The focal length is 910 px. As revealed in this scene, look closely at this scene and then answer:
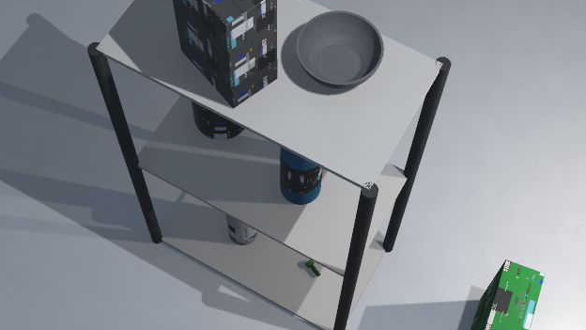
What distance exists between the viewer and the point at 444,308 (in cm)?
157.4

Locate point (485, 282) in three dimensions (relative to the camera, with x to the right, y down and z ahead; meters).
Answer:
(0.338, 0.207, 1.596)

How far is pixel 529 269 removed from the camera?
1.391 metres

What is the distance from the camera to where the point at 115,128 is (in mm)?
1233

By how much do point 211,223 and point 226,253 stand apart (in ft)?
0.209

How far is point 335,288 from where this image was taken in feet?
5.184

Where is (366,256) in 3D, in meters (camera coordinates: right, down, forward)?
(0.130, 0.161, 1.607)

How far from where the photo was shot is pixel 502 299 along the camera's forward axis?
4.493 ft

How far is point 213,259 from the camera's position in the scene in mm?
1600

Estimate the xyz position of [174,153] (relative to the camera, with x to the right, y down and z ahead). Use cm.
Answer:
(-17.6, -1.7, 135.2)

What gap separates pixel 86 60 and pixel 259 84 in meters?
0.836

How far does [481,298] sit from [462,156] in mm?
284

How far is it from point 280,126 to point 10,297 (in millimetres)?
765

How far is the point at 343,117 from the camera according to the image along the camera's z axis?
3.407 feet

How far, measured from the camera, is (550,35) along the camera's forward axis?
5.993 ft

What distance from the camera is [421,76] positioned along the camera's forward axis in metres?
1.064
